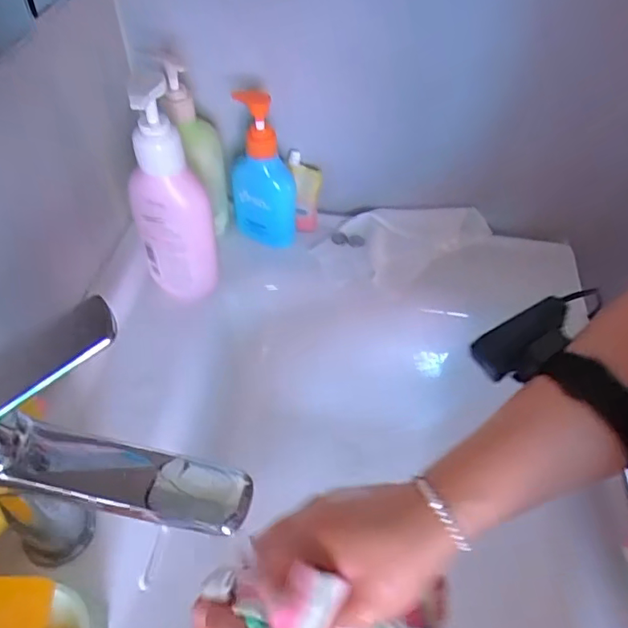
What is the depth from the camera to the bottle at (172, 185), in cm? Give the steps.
Edges: (132, 74), (201, 297)
Actual size parallel to the image plane ≈ 20.8 cm
Size in pixels = sqrt((201 - 132)^2 + (297 - 74)^2) = 233 px
Focal length ≈ 540 px
Depth = focal length * actual size / size in pixels = 540 * 20.8 / 233 = 48.2 cm
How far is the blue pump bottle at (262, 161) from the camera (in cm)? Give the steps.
Edges: (263, 89), (263, 243)
Actual size parallel to the image plane ≈ 16.1 cm
Size in pixels = 243 - 89 = 154 px
Depth = focal length * actual size / size in pixels = 540 * 16.1 / 154 = 56.5 cm
